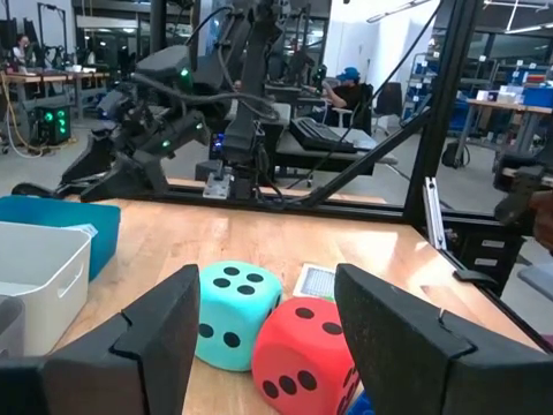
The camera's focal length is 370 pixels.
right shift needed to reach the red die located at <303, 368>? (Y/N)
Y
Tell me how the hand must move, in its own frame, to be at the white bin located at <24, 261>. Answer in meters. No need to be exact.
left 0.26 m; down 0.16 m; forward 0.31 m
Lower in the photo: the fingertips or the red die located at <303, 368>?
the red die located at <303, 368>
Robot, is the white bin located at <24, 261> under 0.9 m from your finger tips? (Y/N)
Y
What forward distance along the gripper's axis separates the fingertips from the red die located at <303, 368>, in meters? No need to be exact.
about 0.14 m
